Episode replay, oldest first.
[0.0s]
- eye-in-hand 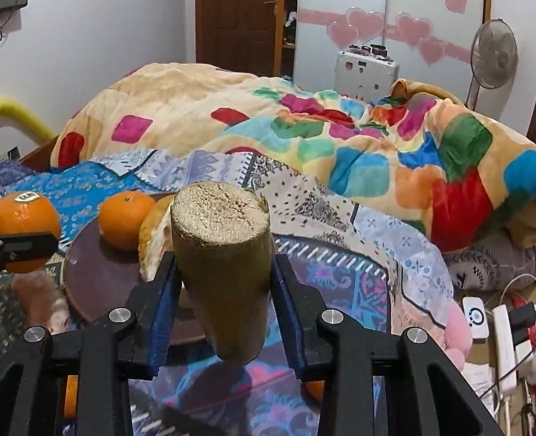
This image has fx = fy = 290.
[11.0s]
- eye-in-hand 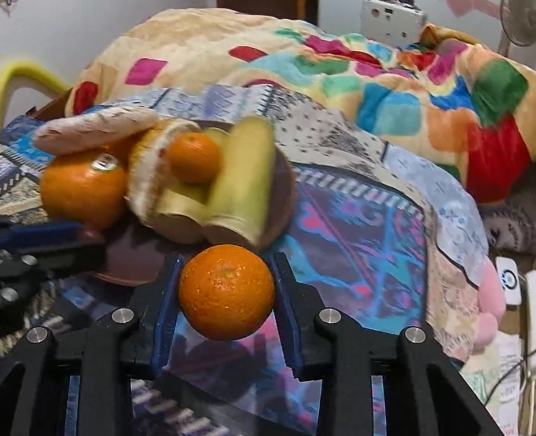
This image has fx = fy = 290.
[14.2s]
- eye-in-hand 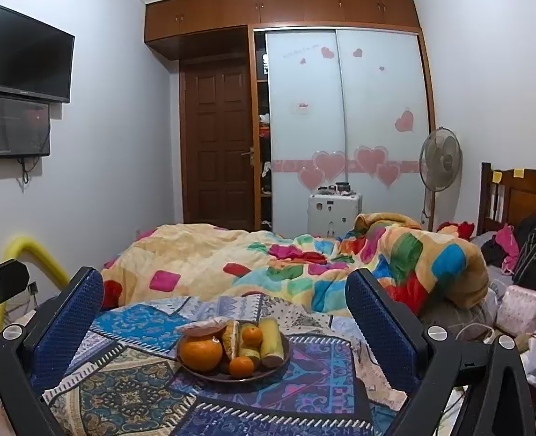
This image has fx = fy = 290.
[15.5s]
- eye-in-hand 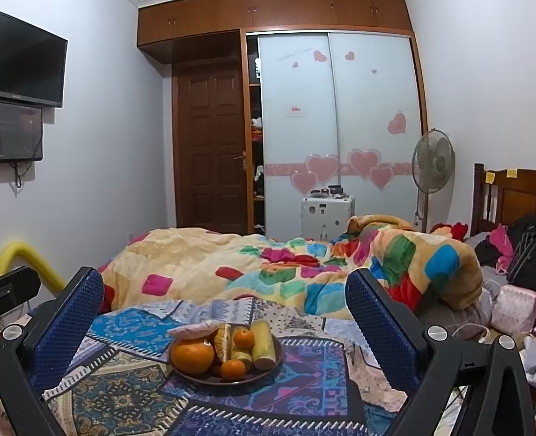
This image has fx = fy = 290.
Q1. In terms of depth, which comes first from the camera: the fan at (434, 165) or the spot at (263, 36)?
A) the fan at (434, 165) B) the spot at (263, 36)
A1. A

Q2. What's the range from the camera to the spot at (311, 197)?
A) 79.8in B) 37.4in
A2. A

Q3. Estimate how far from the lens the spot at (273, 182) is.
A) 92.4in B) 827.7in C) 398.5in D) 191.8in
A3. A

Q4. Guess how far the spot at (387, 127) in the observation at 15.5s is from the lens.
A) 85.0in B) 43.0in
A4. A

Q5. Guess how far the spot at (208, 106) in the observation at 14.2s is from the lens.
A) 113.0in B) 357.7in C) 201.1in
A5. A

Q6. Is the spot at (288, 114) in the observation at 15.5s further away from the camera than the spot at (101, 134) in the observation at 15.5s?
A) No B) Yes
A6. B

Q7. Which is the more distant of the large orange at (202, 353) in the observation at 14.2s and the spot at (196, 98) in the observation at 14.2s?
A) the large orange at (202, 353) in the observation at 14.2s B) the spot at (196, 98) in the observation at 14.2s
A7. B

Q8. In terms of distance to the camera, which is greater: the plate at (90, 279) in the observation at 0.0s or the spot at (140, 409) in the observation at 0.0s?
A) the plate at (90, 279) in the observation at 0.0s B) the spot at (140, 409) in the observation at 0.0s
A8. A

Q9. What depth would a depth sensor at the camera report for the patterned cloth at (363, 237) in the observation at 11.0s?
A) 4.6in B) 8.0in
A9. B

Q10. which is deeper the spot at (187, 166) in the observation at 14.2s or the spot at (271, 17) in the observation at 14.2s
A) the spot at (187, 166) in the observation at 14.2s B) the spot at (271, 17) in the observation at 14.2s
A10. A

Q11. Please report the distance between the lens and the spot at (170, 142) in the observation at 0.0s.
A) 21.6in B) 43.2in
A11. A

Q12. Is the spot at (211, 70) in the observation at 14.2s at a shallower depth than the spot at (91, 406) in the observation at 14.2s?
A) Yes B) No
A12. B

